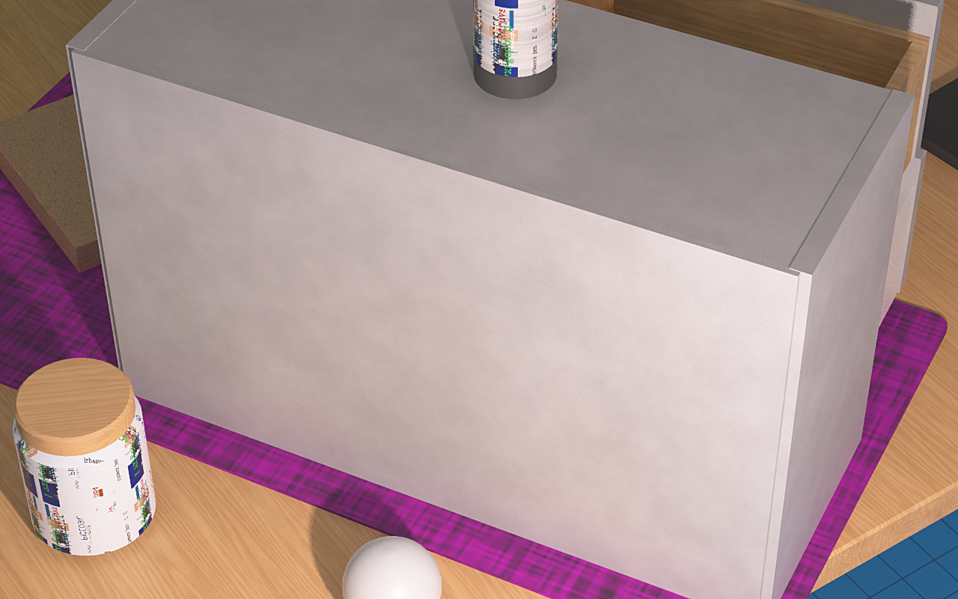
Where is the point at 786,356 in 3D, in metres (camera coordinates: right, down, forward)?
(0.157, 0.029, 1.138)

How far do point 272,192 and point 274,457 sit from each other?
21.2 cm

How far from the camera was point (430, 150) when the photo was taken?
3.855ft

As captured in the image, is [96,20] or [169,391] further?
[169,391]

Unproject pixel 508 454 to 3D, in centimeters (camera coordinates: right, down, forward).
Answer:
(1.7, 8.9, 128.9)

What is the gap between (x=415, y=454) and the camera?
1329 millimetres

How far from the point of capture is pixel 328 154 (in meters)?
1.199

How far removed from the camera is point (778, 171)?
3.808ft

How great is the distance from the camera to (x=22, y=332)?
146.5 centimetres

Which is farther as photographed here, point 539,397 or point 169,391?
point 169,391

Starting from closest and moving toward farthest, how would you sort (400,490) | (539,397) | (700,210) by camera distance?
(700,210) < (539,397) < (400,490)

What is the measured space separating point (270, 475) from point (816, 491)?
0.332 m

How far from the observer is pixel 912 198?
4.633ft

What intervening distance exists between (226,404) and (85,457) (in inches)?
5.31

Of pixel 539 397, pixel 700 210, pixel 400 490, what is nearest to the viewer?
pixel 700 210

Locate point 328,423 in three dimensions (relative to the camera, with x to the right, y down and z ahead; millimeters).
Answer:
(-91, 75, 1348)

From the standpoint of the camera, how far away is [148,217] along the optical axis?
130.3 cm

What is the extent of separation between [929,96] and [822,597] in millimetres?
647

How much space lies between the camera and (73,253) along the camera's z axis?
1.501 meters

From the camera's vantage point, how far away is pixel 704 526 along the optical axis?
125.0 cm

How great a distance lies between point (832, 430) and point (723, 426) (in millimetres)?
119

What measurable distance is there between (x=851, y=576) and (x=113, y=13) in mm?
1117

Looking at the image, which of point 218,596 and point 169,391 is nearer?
point 218,596
